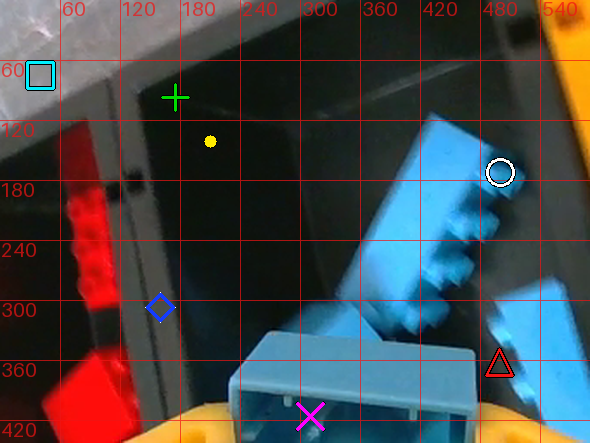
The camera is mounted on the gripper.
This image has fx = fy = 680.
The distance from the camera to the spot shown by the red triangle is 21 centimeters.
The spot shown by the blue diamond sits 19 centimeters from the camera.
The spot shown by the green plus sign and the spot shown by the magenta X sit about 13 centimeters from each other.
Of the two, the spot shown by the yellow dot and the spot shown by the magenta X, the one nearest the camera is the spot shown by the magenta X.
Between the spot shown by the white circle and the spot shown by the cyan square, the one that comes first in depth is the spot shown by the white circle.
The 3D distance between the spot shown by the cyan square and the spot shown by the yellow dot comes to 17 centimeters.
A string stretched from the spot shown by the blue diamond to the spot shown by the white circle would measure 10 centimeters.
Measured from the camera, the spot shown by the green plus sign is 20 centimeters away.
